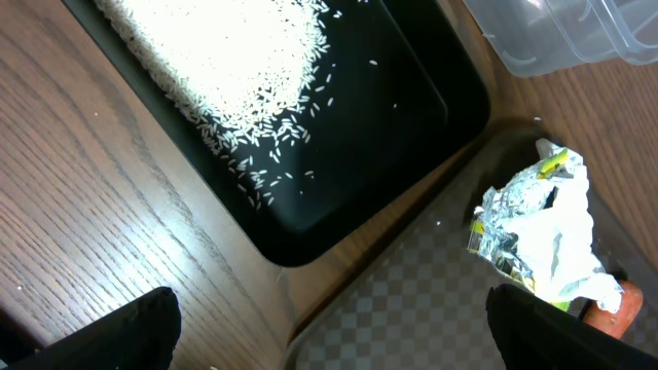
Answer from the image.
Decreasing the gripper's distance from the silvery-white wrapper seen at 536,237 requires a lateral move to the right.
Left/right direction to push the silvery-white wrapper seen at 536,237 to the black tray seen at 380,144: left.
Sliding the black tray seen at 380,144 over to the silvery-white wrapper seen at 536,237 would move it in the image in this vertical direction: down.
